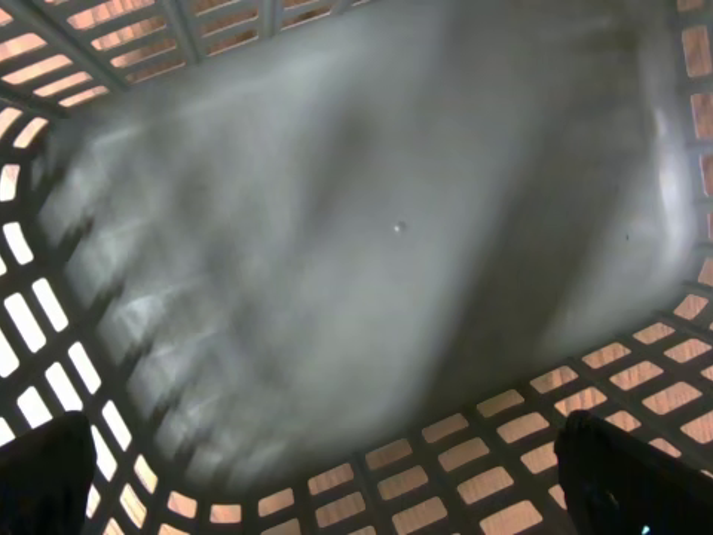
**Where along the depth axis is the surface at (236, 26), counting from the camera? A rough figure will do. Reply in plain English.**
Seen from the camera, the surface at (236, 26) lies at a depth of 208 millimetres.

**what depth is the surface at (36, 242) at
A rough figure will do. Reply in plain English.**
The surface at (36, 242) is at a depth of 224 millimetres.

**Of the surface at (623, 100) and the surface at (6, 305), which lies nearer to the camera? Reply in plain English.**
Of the surface at (623, 100) and the surface at (6, 305), the lower depth value goes to the surface at (6, 305).

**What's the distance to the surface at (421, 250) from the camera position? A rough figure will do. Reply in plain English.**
The surface at (421, 250) appears at a camera distance of 284 millimetres.

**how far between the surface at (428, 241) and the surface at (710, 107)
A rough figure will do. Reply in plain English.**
In the real scene, the surface at (428, 241) and the surface at (710, 107) are separated by 166 millimetres, point to point.

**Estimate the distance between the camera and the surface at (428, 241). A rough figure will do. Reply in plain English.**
The camera's distance to the surface at (428, 241) comes out to 284 millimetres.

